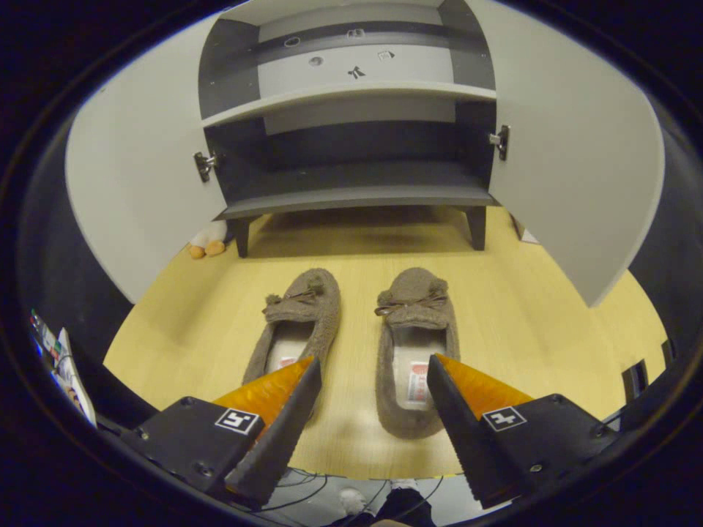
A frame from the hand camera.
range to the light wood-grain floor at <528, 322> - 0.267m.
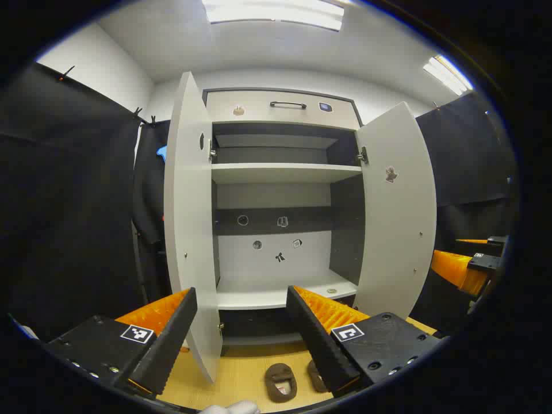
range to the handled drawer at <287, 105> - 0.535m.
